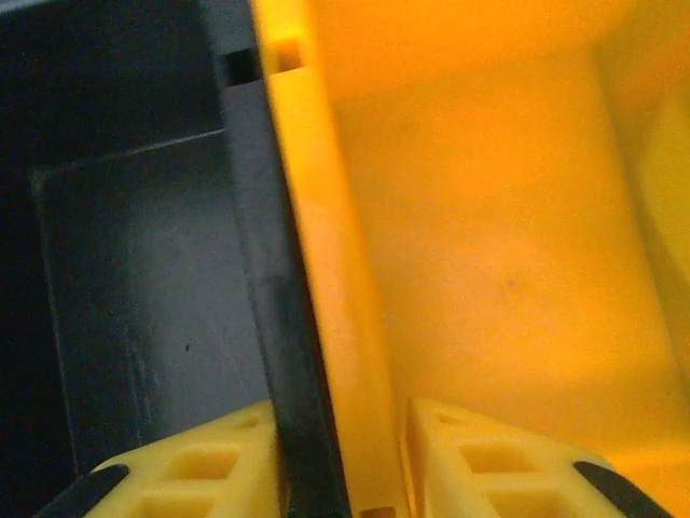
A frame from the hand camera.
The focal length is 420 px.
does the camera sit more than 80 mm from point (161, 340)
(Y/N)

Y

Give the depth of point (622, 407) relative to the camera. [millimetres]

150 mm

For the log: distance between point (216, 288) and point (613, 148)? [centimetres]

16.1 cm

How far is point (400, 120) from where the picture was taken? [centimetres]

16.3 cm

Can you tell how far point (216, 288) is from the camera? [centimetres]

16.3 cm

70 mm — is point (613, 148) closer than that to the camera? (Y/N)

N

